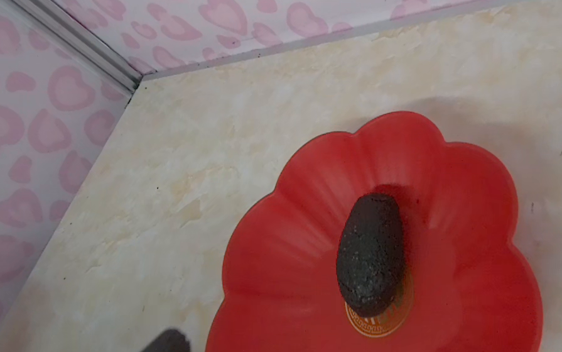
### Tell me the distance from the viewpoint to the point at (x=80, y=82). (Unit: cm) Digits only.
80.2

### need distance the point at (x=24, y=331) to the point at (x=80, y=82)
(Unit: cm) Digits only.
37.2

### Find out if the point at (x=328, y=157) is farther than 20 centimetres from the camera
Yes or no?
Yes.

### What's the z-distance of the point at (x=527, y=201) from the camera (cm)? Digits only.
29.4

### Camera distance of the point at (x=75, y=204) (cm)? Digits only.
70.3

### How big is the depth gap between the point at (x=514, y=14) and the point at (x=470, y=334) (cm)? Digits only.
9.4

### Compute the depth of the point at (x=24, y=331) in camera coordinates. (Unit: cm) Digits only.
61.8

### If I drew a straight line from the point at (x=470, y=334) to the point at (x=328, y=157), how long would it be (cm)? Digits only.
17.5

